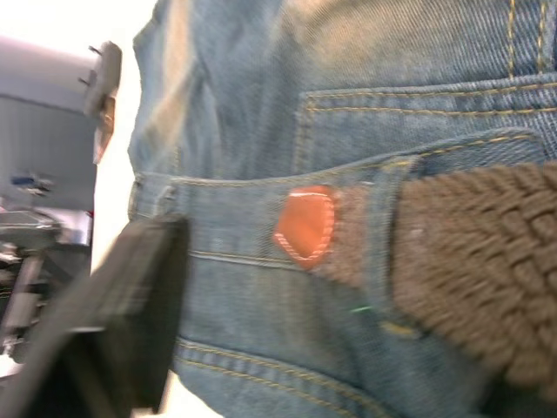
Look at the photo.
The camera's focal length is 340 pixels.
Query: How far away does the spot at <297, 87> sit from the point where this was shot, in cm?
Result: 16.3
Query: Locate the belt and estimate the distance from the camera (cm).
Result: <470, 262>, 8.5 centimetres
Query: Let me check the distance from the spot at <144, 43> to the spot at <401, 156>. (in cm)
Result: 50.7
